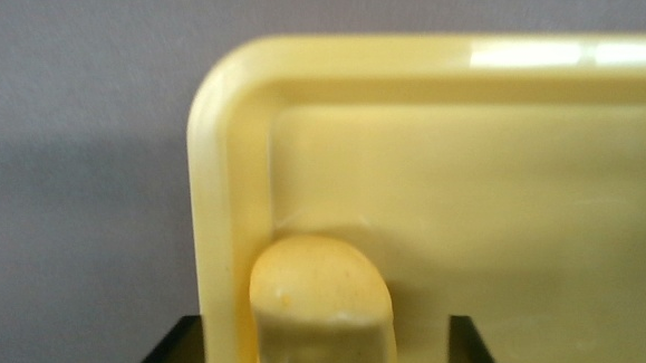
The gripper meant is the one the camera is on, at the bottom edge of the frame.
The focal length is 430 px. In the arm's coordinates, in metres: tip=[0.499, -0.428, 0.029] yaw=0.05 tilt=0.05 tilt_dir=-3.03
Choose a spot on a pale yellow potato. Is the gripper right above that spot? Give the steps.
Pale yellow potato: at (325, 334)
Where the gripper would land: (329, 340)
Error right in the image ≈ -0.002 m
Error up in the image ≈ 0.002 m
Image right, in the arm's axes = (cos(yaw), sin(yaw)) = (cos(0.05), sin(0.05)) = (0.999, 0.050)
Image up, in the arm's axes = (-sin(yaw), cos(yaw)) = (-0.050, 0.999)
Move = error right × image right + error up × image up = -0.002 × (0.999, 0.050) + 0.002 × (-0.050, 0.999) = (-0.002, 0.002) m
Goal = tip + move = (0.499, -0.428) + (-0.002, 0.002) = (0.497, -0.426) m
Distance to move = √((-0.002)² + 0.002²) = 0.003 m
Lined up (within 0.02 m)? 0.003 < 0.02, so yes
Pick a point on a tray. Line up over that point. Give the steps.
Tray: at (224, 178)
Where the gripper would land: (329, 340)
Error right in the image ≈ -0.044 m
Error up in the image ≈ 0.062 m
Image right, in the arm's axes = (cos(yaw), sin(yaw)) = (cos(0.05), sin(0.05)) = (0.999, 0.050)
Image up, in the arm's axes = (-sin(yaw), cos(yaw)) = (-0.050, 0.999)
Move = error right × image right + error up × image up = -0.044 × (0.999, 0.050) + 0.062 × (-0.050, 0.999) = (-0.047, 0.060) m
Goal = tip + move = (0.499, -0.428) + (-0.047, 0.060) = (0.452, -0.368) m
Distance to move = √((-0.047)² + 0.060²) = 0.076 m
Lined up before moving (within 0.02 m)? 0.076 ≥ 0.02, so no
